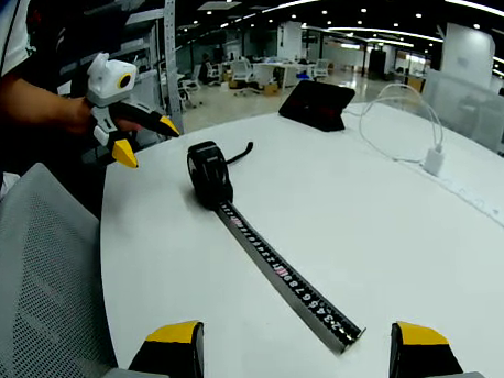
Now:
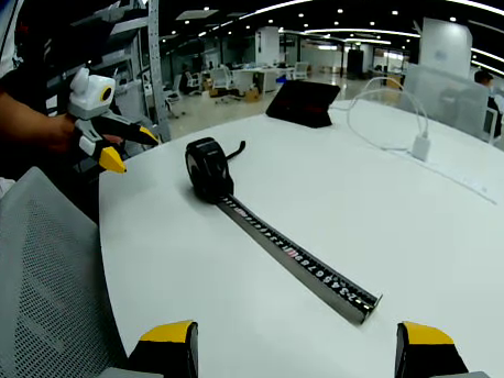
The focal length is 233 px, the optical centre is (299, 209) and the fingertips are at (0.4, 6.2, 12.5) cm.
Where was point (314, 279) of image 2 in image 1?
[299, 303]
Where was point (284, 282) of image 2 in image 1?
[273, 300]
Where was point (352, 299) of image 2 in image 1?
[336, 328]
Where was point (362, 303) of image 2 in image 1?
[345, 334]
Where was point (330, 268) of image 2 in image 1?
[318, 293]
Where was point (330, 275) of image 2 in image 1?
[317, 300]
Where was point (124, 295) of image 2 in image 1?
[119, 297]
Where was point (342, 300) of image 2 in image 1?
[325, 328]
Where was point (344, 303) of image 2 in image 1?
[327, 332]
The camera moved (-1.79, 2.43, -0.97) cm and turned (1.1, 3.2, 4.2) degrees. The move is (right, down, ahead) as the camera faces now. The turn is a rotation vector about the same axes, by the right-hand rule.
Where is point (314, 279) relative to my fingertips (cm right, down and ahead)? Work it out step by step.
In image 1: (299, 303)
Lens distortion: too large to triangulate
Estimated depth ~ 21.1 cm
Right of the camera ~ 1.4 cm
Down from the camera ~ 6.6 cm
Offset = (right, down, depth) - fingertips = (1.4, 6.6, 21.1) - (0.4, 6.2, 12.5) = (1.0, 0.4, 8.6) cm
If I closed now, would that point be between the fingertips? no
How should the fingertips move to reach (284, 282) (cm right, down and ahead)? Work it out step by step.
In image 1: (273, 300)
Lens distortion: too large to triangulate
Estimated depth ~ 21.8 cm
Right of the camera ~ -1.4 cm
Down from the camera ~ 7.2 cm
Offset = (right, down, depth) - fingertips = (-1.4, 7.2, 21.8) - (0.4, 6.2, 12.5) = (-1.8, 1.0, 9.3) cm
If I closed now, would that point be between the fingertips? no
